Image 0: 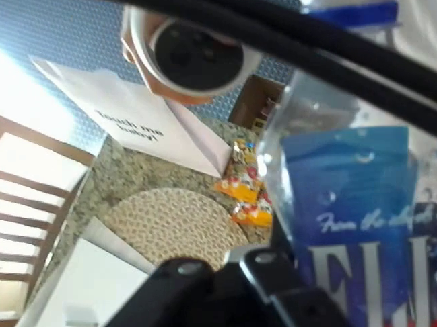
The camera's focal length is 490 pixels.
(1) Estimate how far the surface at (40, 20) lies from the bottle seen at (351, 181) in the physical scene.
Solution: 2499 millimetres
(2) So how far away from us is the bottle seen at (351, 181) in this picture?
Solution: 134 millimetres
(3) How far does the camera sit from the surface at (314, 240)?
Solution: 135 millimetres
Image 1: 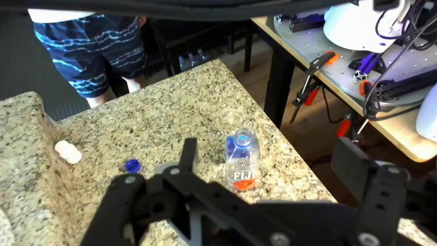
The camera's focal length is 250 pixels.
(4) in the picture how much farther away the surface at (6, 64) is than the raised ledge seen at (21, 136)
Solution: 1604 millimetres
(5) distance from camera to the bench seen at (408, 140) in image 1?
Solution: 518 millimetres
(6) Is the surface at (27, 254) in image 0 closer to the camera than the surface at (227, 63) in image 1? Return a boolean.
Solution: True
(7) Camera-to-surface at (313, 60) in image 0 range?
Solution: 114 millimetres
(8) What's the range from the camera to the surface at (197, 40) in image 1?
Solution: 1491 millimetres
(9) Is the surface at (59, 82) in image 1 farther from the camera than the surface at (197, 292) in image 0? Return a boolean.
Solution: True
